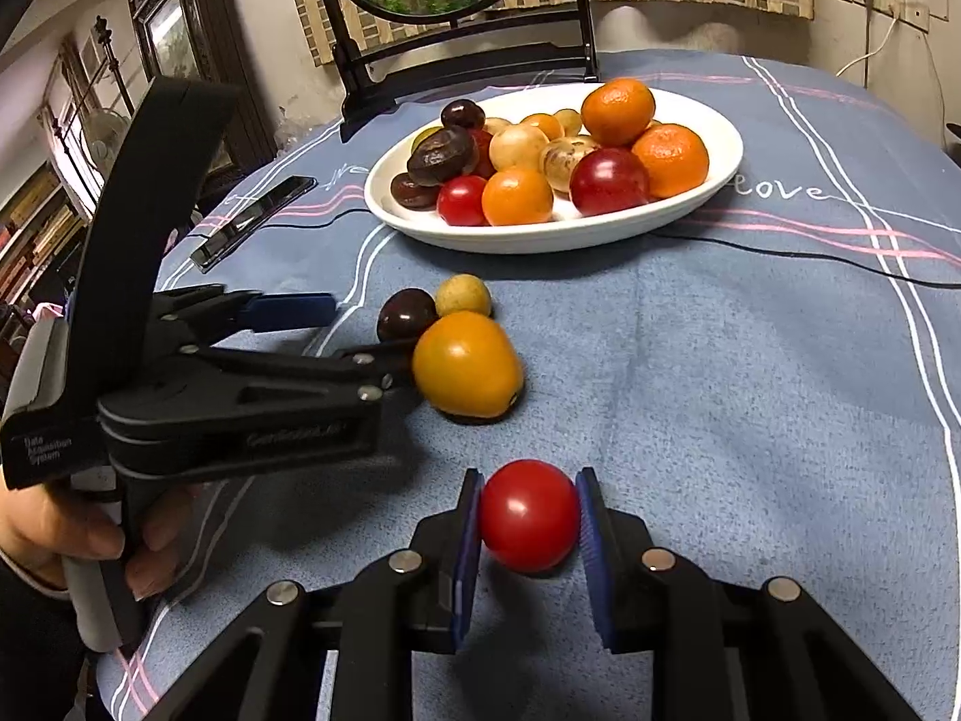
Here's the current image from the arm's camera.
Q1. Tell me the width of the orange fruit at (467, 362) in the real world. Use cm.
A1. Just about 3.7 centimeters.

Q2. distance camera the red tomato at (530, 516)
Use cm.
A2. I'd estimate 10.1 centimeters.

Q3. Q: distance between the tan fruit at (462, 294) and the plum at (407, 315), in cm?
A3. Somewhere around 2.5 centimeters.

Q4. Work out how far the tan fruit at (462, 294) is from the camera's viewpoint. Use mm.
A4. 175 millimeters from the camera.

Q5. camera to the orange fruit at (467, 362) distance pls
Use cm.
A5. Close to 14.2 centimeters.

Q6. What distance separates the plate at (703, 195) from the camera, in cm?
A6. That's 17.7 centimeters.

